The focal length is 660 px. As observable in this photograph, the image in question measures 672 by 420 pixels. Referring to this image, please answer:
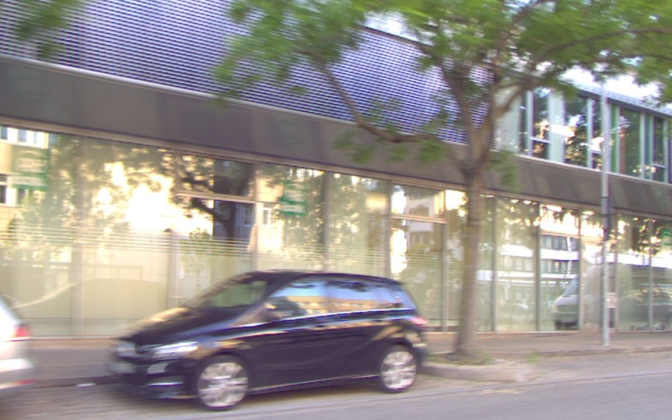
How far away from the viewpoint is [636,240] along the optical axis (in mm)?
26753

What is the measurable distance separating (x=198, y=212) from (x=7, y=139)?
791 centimetres

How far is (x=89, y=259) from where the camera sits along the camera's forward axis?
11373 millimetres

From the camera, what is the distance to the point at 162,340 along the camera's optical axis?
23.1 ft

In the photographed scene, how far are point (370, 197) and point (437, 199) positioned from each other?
6.28ft

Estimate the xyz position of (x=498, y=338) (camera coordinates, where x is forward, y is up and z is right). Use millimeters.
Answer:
(15723, -2843, 3652)

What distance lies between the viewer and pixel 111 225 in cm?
1175

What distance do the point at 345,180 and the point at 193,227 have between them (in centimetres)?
540

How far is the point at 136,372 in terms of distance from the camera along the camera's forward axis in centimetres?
714

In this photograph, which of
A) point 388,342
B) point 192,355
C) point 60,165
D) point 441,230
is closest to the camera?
point 192,355

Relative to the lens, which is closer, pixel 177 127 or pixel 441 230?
pixel 177 127

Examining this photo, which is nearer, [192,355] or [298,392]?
[192,355]

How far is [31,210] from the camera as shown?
10.9 m

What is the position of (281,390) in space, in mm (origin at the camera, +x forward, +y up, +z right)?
(8318, -2208, -686)

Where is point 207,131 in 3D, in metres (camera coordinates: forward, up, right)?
(12.30, 1.42, -2.41)

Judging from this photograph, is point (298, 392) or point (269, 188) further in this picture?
point (269, 188)

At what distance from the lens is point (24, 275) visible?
10.6 meters

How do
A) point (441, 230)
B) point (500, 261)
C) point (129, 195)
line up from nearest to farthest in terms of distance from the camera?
1. point (129, 195)
2. point (441, 230)
3. point (500, 261)

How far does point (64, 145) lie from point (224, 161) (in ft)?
12.0

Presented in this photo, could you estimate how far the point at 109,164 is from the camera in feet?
39.0

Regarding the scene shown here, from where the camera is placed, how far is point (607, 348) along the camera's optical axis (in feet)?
50.8

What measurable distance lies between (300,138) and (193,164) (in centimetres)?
230

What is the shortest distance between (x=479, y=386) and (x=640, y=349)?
8106mm
